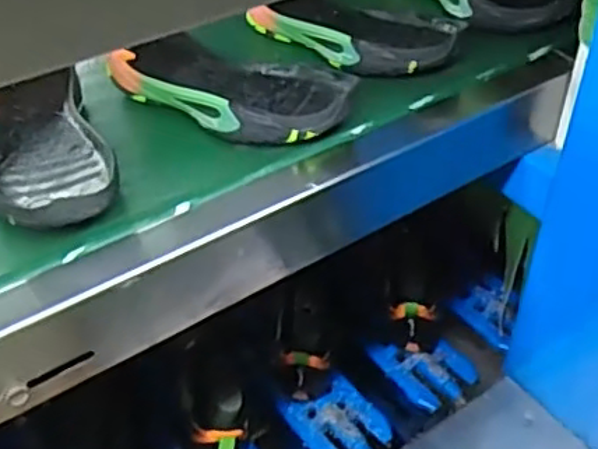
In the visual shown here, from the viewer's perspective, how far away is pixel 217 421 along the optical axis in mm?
826

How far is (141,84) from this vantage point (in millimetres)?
688

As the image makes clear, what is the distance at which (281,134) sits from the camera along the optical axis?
0.634 m

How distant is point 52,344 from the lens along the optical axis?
69.9 centimetres

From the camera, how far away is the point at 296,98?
680 millimetres

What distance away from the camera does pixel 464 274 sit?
1.083 m

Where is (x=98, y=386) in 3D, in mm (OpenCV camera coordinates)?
(-203, 165, 818)

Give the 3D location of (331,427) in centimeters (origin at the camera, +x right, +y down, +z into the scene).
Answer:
(4.2, 24.2, 93.7)

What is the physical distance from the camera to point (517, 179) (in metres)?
0.784

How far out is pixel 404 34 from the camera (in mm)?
764

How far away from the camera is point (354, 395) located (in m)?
0.970

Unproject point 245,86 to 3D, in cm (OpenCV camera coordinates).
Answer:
(-4.6, -12.4, 69.4)
